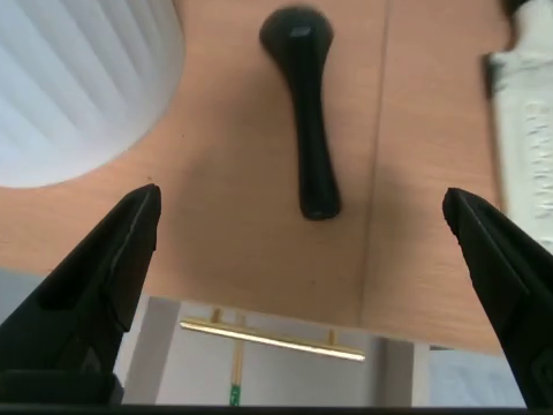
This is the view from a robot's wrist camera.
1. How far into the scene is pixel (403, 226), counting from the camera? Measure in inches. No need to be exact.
Approx. 9 in
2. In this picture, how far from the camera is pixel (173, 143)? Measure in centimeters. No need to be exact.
Approx. 25 cm
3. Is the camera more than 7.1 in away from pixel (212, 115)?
Yes
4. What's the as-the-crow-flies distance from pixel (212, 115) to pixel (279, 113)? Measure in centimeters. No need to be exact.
Approx. 5 cm
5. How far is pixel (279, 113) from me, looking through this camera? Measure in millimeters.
Approx. 263 mm
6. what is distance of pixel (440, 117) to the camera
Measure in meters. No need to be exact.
Approx. 0.27 m
